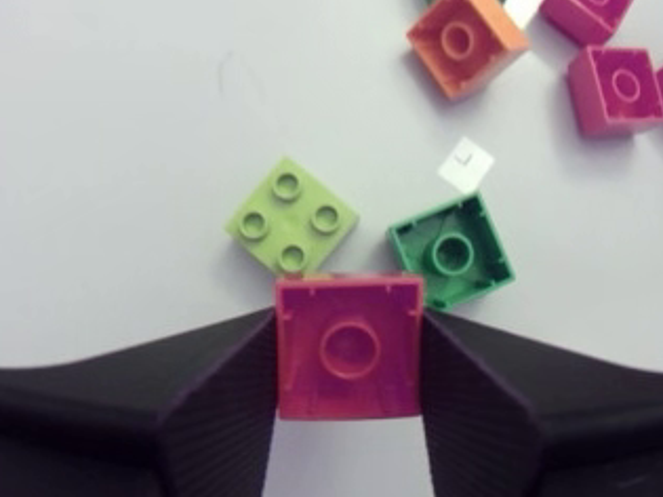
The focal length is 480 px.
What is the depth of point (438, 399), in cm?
8.2
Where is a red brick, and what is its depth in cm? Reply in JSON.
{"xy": [350, 348], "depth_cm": 10.0}
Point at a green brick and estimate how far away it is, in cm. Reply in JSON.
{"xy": [455, 249], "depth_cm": 15.3}
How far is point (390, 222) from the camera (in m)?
0.169
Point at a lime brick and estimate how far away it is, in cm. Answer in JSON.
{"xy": [291, 215], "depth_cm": 15.0}
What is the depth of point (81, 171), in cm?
17.1
